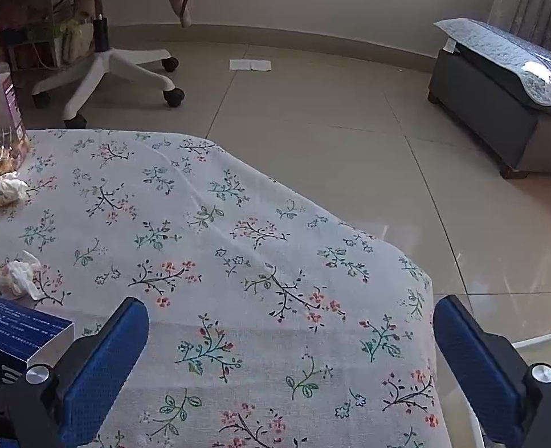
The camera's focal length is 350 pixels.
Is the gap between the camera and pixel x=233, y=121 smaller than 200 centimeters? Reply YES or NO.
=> YES
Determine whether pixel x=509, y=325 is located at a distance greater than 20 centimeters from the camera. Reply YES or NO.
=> YES
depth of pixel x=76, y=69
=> Roughly 95.9 centimeters.
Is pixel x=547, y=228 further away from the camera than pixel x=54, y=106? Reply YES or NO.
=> NO
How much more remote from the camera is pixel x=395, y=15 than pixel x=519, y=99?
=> Roughly 60.4 centimeters.
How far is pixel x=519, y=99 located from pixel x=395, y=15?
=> Around 88.7 centimeters, point to point.
